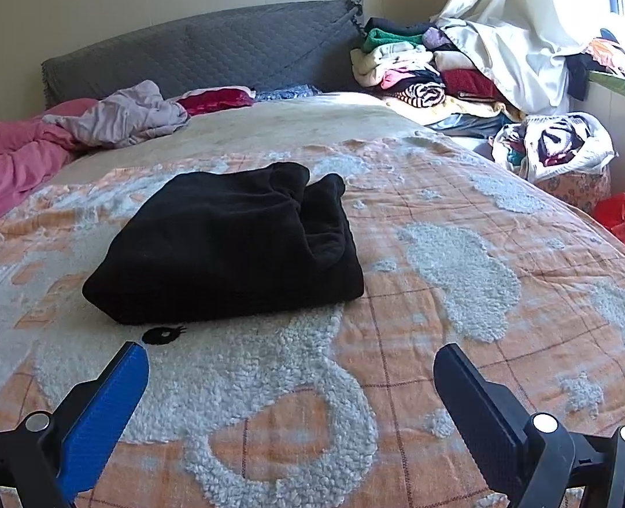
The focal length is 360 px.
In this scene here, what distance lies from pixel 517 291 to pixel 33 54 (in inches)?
122.83

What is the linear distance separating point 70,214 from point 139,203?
12.3cm

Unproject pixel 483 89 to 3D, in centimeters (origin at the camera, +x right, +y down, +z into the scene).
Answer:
(84.4, -78.8, 145.2)

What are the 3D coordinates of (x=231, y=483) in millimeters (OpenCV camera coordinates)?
(-38, 112, 144)

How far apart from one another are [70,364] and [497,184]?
52.7 cm

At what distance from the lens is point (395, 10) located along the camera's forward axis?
1941 millimetres

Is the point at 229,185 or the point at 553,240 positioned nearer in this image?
the point at 553,240

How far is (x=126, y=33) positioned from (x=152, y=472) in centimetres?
258.2

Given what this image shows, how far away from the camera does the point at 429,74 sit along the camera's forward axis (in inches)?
58.66

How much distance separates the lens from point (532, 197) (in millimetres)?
411

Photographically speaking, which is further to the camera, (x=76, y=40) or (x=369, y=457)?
(x=76, y=40)

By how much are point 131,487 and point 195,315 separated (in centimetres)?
13.4

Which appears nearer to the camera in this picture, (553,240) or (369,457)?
(369,457)

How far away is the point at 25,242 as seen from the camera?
0.411 meters

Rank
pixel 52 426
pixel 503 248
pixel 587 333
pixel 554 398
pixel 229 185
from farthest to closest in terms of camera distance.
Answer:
pixel 229 185 > pixel 503 248 > pixel 587 333 > pixel 554 398 > pixel 52 426

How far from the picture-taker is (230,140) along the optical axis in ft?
2.925

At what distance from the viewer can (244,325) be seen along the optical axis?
0.787ft

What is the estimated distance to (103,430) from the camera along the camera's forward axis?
70 millimetres

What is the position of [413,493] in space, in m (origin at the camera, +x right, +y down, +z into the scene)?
(0.048, 0.108, 0.130)

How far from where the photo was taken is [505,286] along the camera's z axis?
0.831 feet

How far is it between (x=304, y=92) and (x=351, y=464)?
192.0cm

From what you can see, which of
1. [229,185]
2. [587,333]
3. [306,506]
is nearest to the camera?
[306,506]

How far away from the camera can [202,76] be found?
187.5cm
